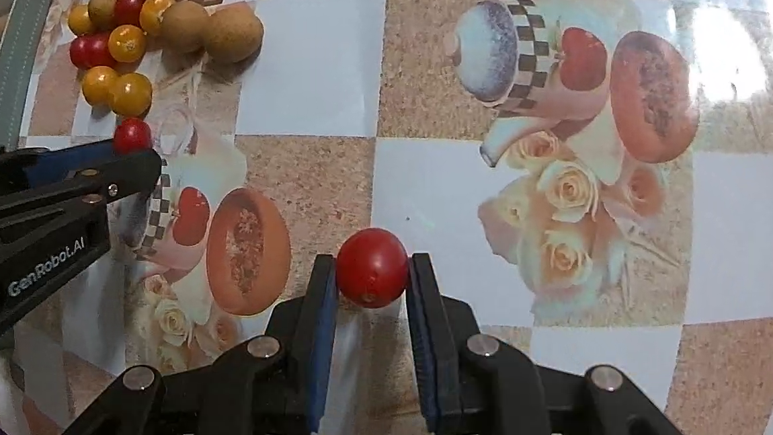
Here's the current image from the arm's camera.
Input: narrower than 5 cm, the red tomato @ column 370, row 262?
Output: Yes.
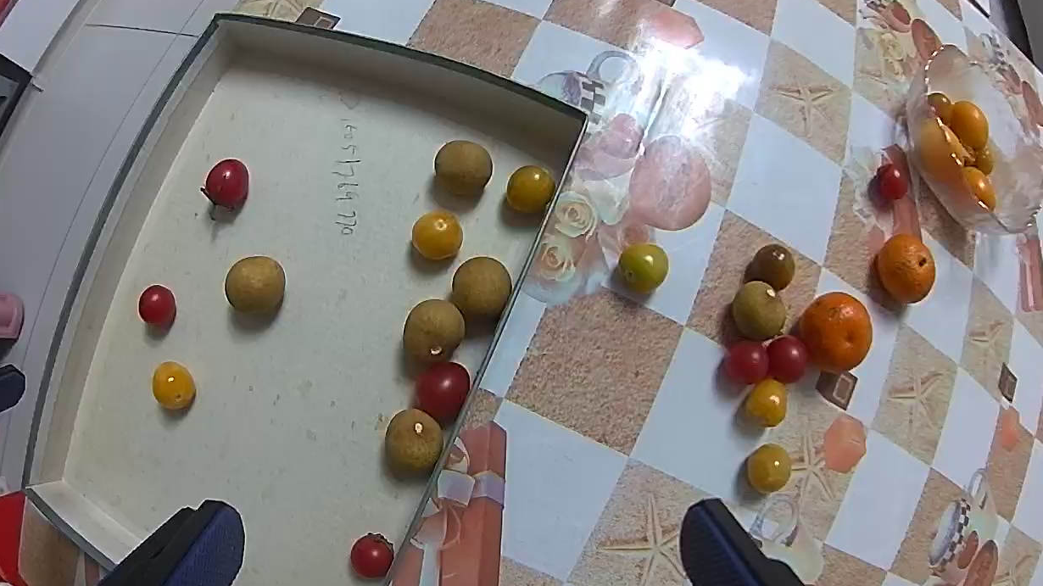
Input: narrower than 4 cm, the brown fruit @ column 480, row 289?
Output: Yes.
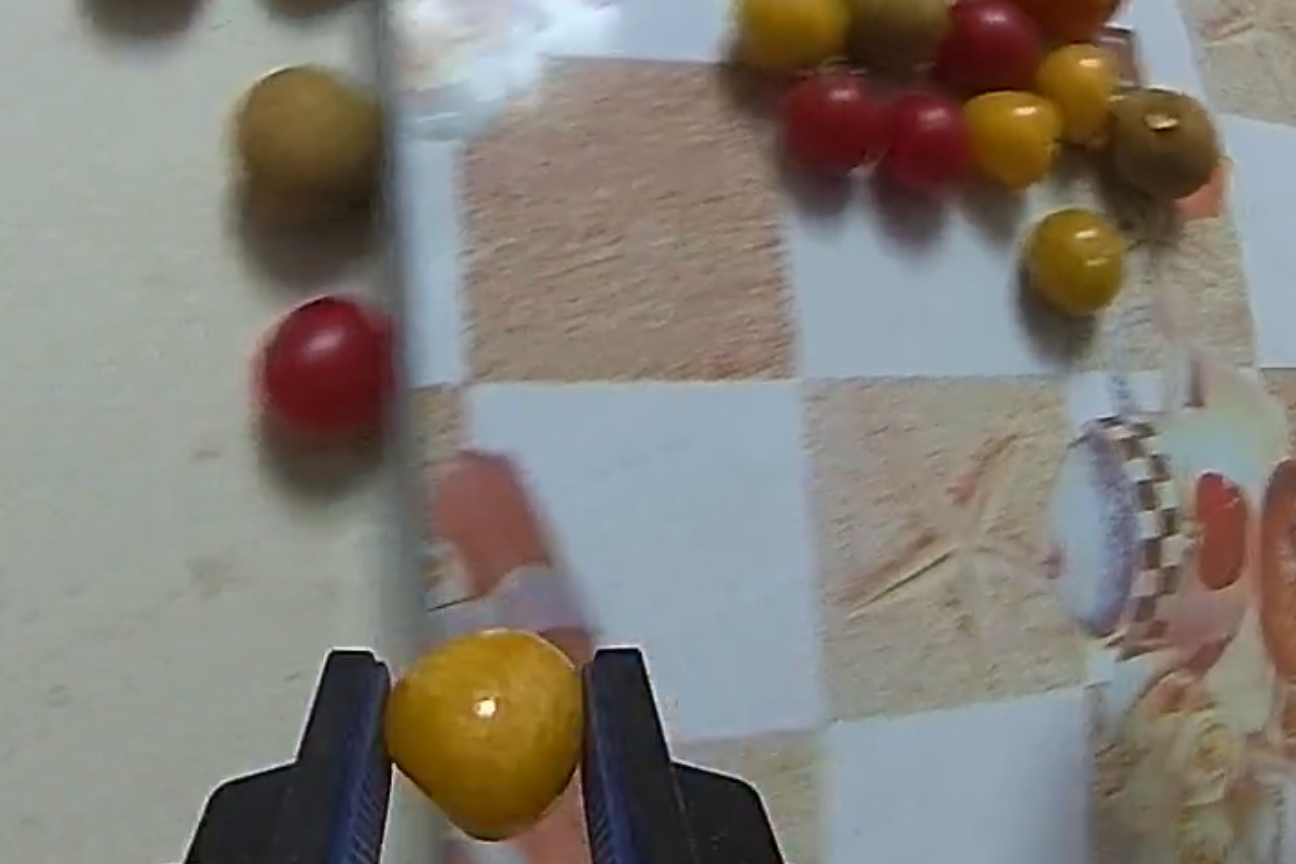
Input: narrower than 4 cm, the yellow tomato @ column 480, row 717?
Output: Yes.
